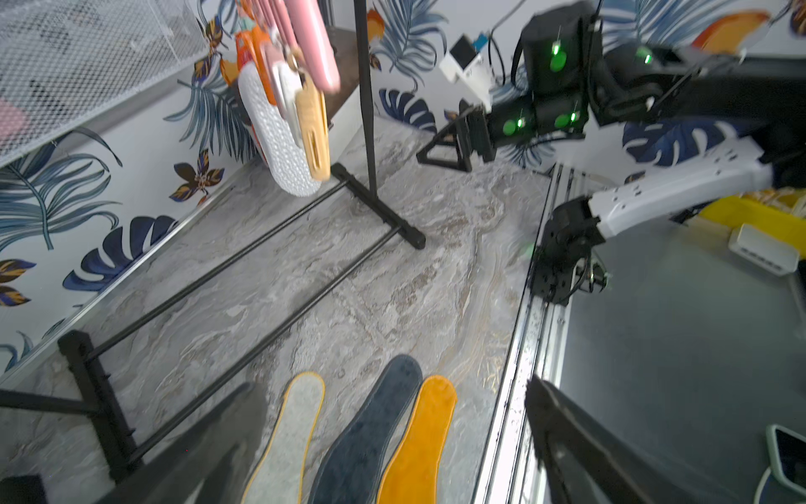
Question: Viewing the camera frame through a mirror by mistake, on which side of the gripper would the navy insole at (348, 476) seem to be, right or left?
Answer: right

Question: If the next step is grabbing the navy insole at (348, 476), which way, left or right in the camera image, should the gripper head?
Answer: left

